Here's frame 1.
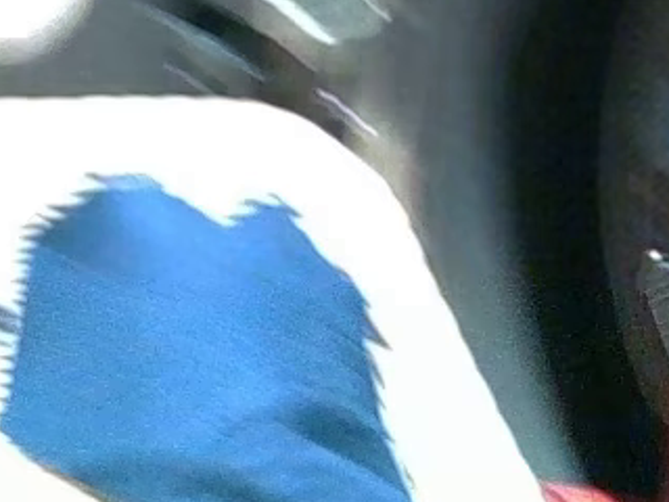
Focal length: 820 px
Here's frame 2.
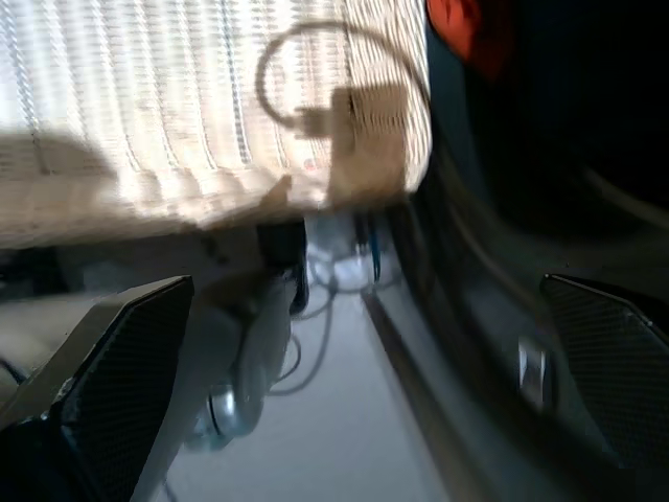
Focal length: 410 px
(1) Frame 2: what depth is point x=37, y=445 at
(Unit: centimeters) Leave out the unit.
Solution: 6
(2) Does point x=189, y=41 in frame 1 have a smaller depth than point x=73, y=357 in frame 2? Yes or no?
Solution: No
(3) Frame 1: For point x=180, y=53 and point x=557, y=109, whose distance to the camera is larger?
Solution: point x=180, y=53
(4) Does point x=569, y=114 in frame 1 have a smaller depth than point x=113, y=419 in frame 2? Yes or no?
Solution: No
